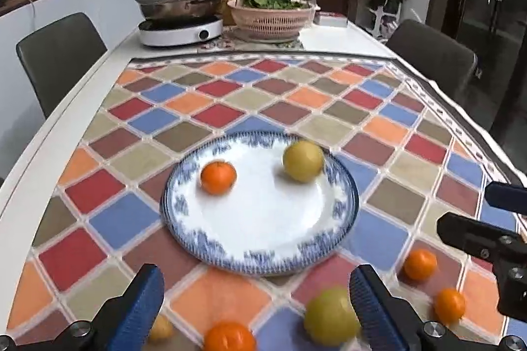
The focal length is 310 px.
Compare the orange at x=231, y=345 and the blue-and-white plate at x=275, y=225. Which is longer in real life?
the blue-and-white plate
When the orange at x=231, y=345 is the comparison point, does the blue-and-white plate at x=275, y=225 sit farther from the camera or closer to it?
farther
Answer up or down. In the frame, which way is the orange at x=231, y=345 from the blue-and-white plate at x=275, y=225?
down
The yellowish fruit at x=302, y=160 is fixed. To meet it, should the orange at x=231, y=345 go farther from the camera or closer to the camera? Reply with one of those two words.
farther
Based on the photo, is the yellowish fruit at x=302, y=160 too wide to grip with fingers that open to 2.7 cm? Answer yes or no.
yes
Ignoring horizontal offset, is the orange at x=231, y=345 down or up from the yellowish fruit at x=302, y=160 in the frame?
down
